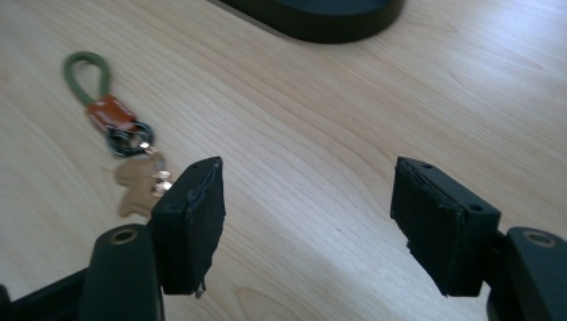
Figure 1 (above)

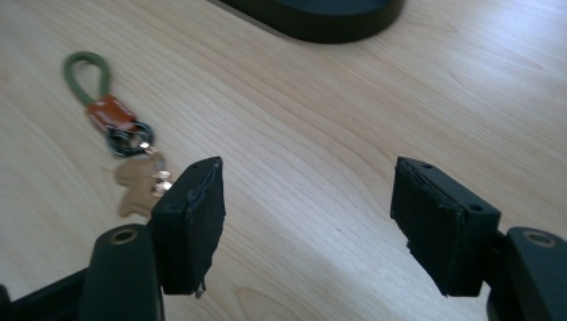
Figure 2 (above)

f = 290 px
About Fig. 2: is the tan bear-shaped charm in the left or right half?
Left
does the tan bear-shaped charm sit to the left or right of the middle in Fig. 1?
Left
